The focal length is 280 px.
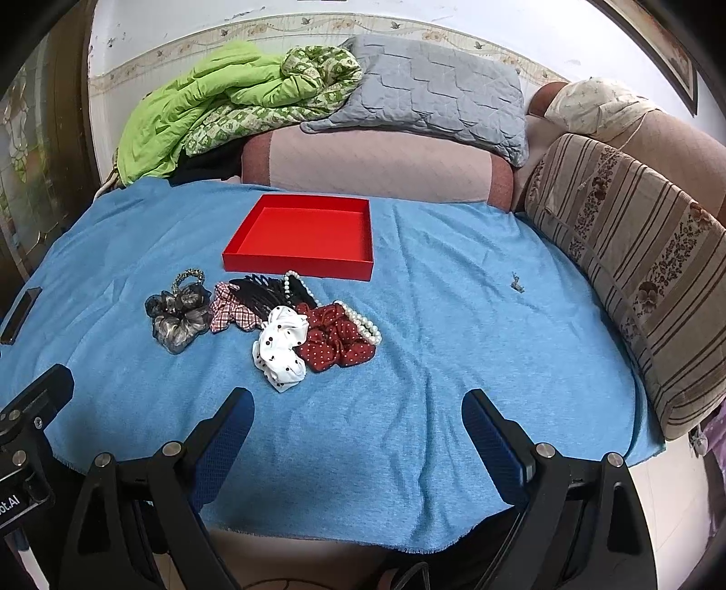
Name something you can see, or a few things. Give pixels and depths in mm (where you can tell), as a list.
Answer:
- pearl strand (359, 320)
- red dotted scrunchie (335, 338): 316 mm

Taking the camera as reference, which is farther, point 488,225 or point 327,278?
point 488,225

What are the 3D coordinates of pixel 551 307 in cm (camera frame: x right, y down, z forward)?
(35.3, -1.0, 42.3)

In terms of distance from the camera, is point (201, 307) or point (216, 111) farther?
point (216, 111)

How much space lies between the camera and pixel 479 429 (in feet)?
0.293

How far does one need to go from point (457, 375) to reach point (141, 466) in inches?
12.44

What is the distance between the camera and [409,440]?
250 millimetres

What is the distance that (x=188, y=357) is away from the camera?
0.936 ft

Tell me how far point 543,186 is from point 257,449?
859 mm

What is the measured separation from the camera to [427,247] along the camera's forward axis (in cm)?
51.3

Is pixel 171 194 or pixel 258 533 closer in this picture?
pixel 258 533

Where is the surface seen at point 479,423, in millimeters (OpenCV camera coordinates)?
(45, 40, 90)

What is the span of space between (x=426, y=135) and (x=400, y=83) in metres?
0.171

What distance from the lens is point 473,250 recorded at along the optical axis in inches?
20.53

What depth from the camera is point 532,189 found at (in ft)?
2.105

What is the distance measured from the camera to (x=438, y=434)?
25.5cm

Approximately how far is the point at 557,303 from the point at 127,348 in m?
0.707

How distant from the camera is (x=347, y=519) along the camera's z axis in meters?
0.193
